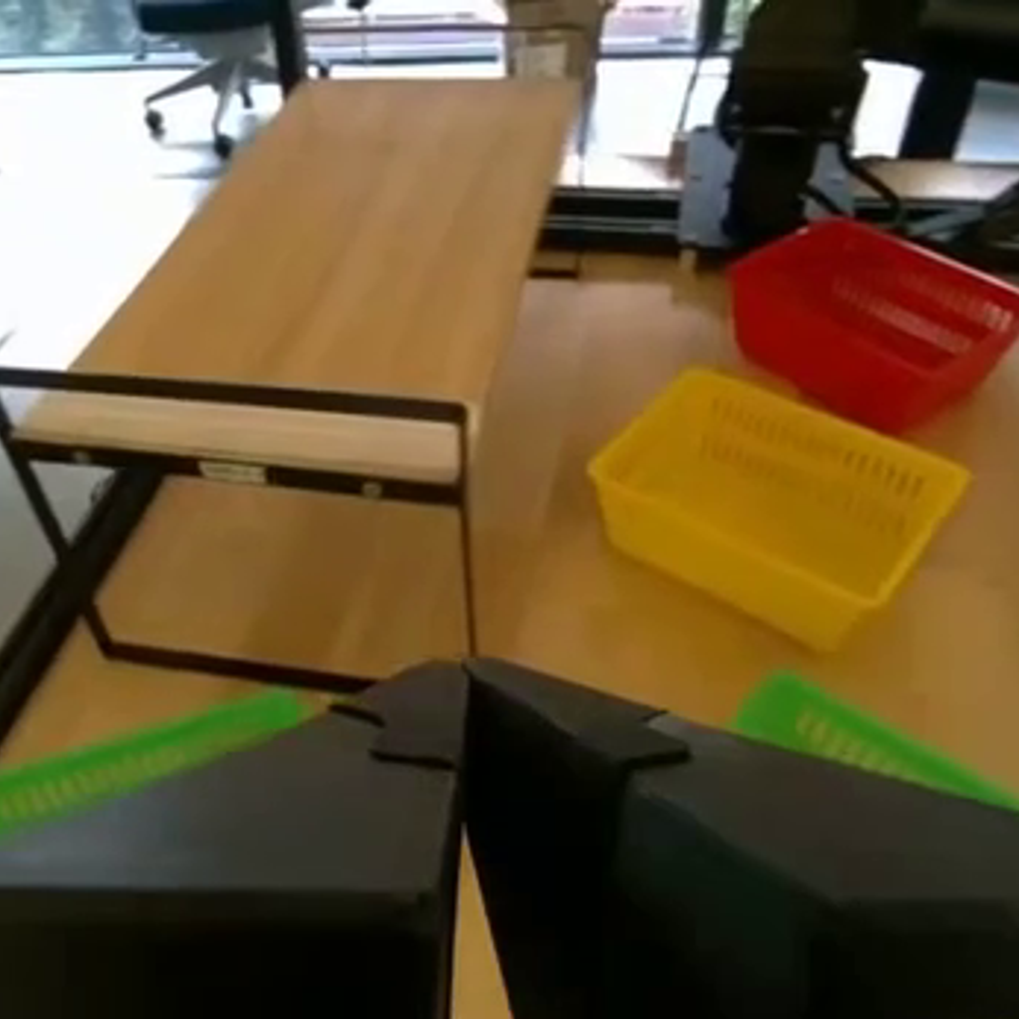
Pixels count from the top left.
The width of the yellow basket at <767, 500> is 6.4 in.
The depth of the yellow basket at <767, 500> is 21.5 in.
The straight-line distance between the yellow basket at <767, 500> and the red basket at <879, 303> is 7.8 in.
